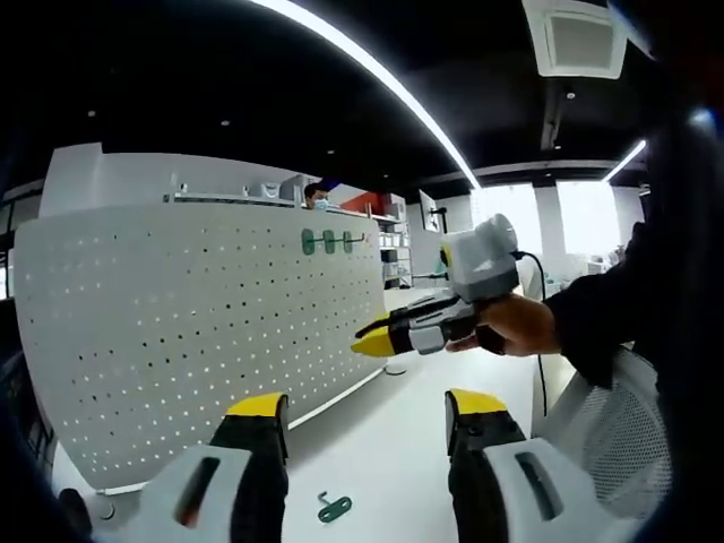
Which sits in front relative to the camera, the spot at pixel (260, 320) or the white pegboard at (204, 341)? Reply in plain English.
The white pegboard at (204, 341) is the nearer one.
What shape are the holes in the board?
Small and round
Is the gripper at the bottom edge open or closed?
The gripper is open.
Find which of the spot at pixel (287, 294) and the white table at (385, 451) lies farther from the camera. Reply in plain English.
The farther one is the spot at pixel (287, 294).
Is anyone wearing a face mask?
Yes, a person in the background is wearing one.
